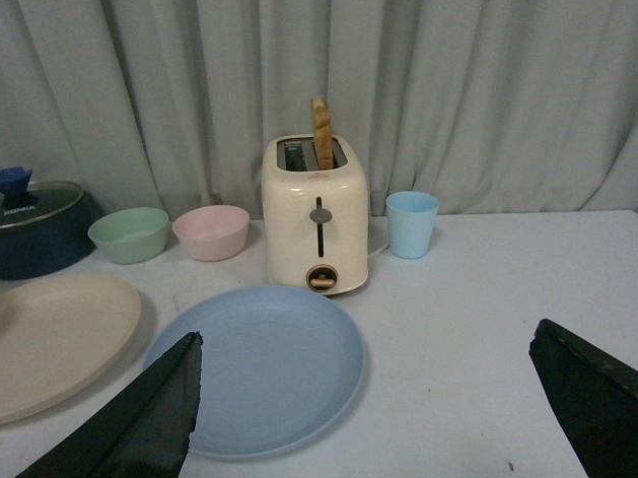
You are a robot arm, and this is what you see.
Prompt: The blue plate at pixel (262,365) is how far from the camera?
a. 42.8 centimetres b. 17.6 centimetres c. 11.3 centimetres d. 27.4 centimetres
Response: a. 42.8 centimetres

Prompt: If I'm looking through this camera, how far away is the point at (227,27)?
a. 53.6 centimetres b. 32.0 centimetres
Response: a. 53.6 centimetres

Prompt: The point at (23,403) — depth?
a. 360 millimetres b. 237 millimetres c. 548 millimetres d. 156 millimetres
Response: a. 360 millimetres

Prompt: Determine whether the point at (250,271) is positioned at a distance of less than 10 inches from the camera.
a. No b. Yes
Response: a. No

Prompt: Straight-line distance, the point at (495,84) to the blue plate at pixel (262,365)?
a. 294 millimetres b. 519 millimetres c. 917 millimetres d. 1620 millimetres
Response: b. 519 millimetres

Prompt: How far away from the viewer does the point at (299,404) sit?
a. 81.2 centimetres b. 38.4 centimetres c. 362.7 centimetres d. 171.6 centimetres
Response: b. 38.4 centimetres

